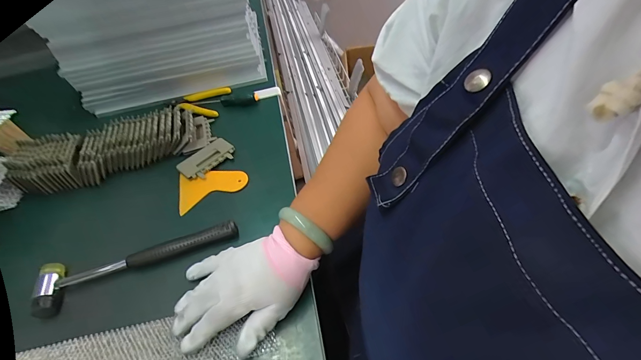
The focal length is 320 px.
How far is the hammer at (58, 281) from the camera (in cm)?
39.6
